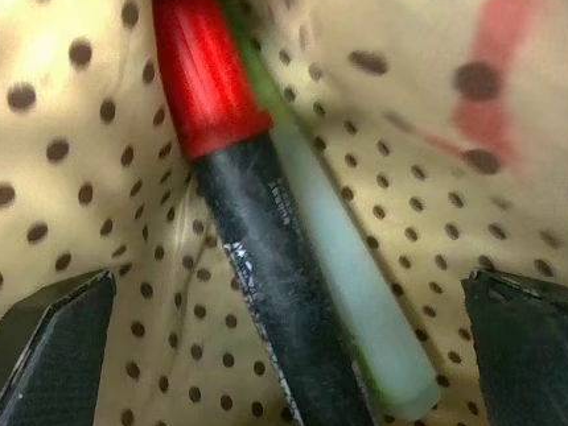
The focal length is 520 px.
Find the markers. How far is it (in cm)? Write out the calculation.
Location: (260, 267)
Endpoints: (231, 263), (306, 234)
Size in pixels = sqrt((306 - 231)^2 + (263 - 234)^2) = 80 px
Real size: about 1.8 cm
Distance = focal length * real size / size in pixels = 520 * 1.8 / 80 = 11.7 cm
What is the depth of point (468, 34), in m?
0.06
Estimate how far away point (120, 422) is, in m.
0.11
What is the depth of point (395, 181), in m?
0.11
